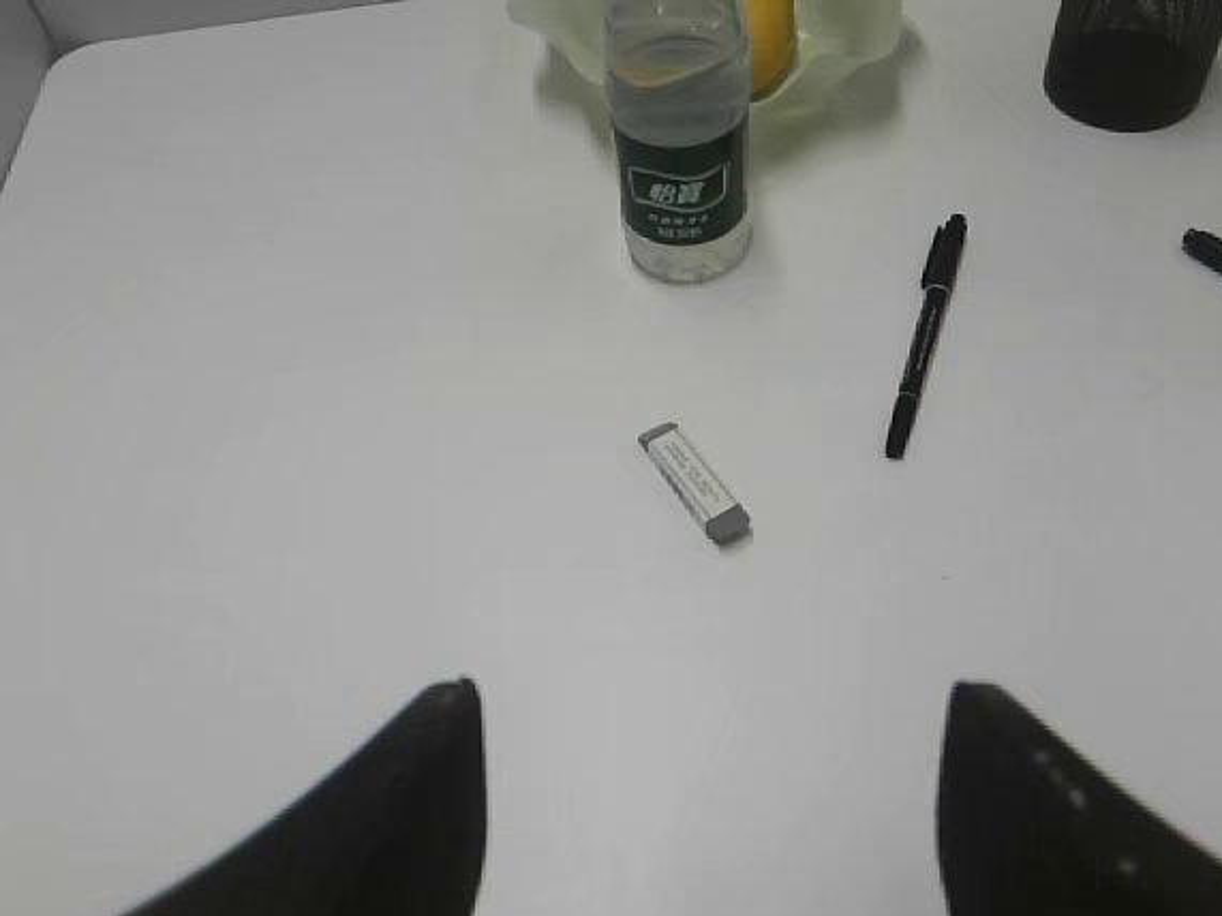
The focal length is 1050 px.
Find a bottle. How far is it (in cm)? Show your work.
Pixel: (677, 54)
Endpoints: (615, 141), (745, 141)
Apparent size = 745 − 615 = 130 px
True size ≈ 5.4 cm
Depth = focal length × true size / apparent size = 1050 × 5.4 / 130 = 43.6 cm
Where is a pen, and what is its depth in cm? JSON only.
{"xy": [944, 257], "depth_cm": 47.3}
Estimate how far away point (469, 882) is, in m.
0.114
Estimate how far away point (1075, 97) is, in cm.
53.4
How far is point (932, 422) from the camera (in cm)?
43.0
